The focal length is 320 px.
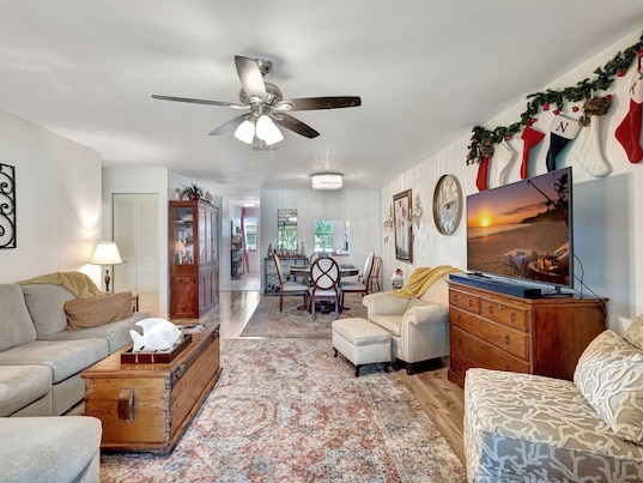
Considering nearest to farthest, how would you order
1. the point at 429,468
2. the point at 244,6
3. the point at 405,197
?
the point at 244,6 → the point at 429,468 → the point at 405,197

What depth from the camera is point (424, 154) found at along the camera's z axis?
4381 mm

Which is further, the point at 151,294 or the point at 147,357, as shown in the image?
the point at 151,294

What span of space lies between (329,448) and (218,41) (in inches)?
98.3

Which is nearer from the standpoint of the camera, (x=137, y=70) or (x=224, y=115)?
(x=137, y=70)

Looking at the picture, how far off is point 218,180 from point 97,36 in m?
4.55

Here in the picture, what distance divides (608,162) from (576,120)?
40 cm

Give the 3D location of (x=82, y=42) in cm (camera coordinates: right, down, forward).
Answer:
(-138, -114, 175)

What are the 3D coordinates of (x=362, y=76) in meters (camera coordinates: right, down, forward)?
(0.28, -1.15, 2.23)

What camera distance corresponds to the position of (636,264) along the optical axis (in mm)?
1869

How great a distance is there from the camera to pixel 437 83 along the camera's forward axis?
2.36 meters

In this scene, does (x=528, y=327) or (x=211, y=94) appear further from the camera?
(x=211, y=94)

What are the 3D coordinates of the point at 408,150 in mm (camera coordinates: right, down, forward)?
(1126, -1185, 4196)

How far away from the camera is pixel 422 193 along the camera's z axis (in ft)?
16.0

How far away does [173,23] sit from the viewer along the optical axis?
1.62 metres

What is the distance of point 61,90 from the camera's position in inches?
91.3

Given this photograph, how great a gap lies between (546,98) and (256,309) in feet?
16.3

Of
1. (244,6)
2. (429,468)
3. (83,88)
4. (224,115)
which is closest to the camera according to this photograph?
(244,6)

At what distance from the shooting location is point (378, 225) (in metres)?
7.51

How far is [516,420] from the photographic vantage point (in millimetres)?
1411

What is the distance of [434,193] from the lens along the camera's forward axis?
4.37 metres

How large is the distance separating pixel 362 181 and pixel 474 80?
4212mm

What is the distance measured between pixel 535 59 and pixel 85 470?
3.29m
